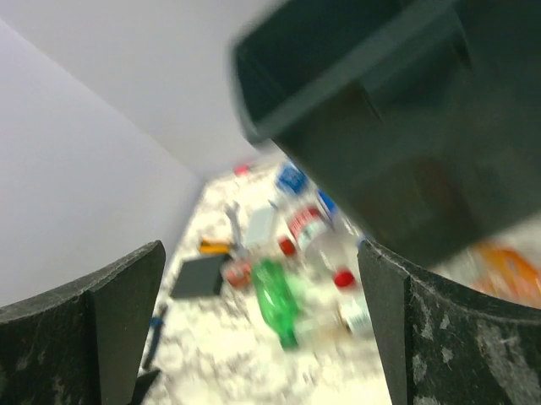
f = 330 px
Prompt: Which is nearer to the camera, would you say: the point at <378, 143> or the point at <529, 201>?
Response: The point at <378, 143>

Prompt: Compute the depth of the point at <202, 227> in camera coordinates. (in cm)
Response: 93.5 cm

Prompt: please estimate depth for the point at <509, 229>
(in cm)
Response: 42.9 cm

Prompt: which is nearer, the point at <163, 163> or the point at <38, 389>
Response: The point at <38, 389>

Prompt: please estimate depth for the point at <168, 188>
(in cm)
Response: 102.1 cm

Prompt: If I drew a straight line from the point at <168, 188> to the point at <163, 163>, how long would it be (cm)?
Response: 8.0 cm

